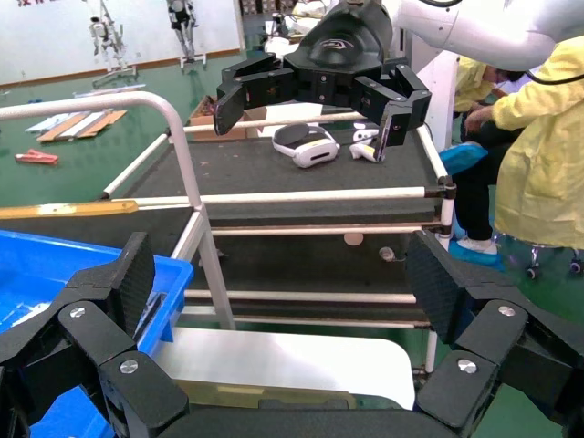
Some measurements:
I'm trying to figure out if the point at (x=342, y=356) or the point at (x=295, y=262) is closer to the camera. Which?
point at (x=342, y=356)
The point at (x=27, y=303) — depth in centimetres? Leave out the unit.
53
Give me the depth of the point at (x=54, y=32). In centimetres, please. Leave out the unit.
514
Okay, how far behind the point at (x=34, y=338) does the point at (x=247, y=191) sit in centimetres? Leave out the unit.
120
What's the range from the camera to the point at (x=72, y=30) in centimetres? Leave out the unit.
515
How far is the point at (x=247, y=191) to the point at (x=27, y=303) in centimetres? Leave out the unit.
82
